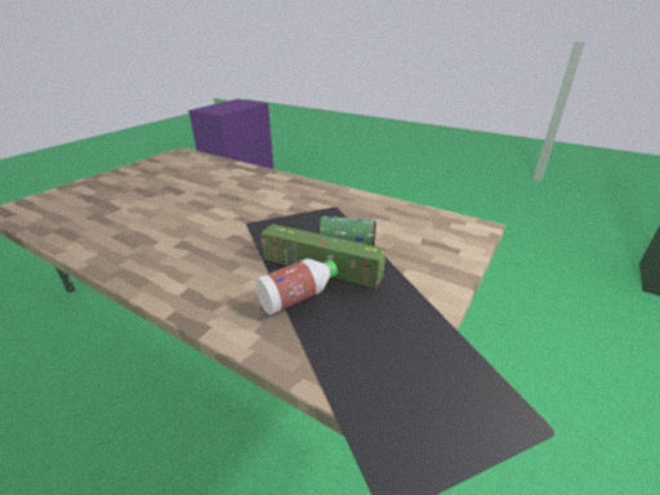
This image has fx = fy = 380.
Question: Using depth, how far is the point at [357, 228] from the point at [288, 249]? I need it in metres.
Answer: 0.151 meters.

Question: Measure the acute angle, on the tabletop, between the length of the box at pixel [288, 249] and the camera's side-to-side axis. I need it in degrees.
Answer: 24°.

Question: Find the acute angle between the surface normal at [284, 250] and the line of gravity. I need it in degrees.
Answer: 90°.

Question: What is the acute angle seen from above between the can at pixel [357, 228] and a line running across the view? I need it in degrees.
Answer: 9°.

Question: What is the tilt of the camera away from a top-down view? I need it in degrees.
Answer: 58°.

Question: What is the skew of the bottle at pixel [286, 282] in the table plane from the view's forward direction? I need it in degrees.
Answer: 55°.

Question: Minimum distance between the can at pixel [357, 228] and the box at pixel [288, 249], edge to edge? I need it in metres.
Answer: 0.029 meters.

